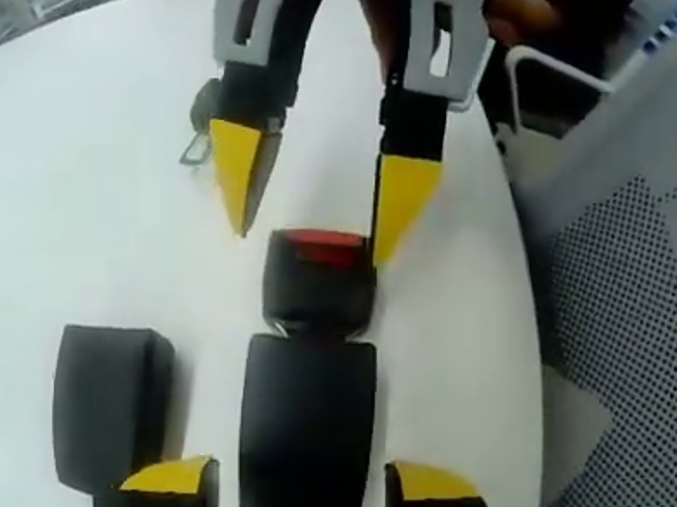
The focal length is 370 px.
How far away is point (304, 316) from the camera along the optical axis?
5.82 inches

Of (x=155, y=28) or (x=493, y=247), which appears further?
(x=155, y=28)

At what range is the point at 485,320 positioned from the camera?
0.586 feet

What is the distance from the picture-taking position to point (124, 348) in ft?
0.411

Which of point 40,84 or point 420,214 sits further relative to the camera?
point 40,84

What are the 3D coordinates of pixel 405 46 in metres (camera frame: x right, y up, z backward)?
(0.026, 0.074, -0.116)

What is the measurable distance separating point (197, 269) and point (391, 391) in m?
0.114

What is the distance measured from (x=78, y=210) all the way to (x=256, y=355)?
0.170m

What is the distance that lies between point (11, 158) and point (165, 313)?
25.2 cm

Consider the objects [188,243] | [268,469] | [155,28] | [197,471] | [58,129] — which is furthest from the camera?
[155,28]

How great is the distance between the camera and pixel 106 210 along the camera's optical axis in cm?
19.9

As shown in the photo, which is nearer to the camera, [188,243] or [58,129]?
[188,243]

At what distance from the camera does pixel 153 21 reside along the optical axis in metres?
0.390

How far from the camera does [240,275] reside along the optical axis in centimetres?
18.1

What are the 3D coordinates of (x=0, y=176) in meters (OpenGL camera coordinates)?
(-0.293, 0.079, -0.218)

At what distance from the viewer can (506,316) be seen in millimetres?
181

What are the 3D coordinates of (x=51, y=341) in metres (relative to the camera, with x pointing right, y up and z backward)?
(-0.154, -0.045, -0.150)

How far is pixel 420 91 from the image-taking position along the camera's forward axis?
0.119m

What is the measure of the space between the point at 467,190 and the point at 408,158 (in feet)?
0.385

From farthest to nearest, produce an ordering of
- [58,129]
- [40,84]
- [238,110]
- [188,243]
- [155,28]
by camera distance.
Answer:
1. [155,28]
2. [40,84]
3. [58,129]
4. [188,243]
5. [238,110]

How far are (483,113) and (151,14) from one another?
47.6cm

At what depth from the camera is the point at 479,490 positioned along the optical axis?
0.132 m

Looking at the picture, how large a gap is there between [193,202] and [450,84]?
0.156 meters
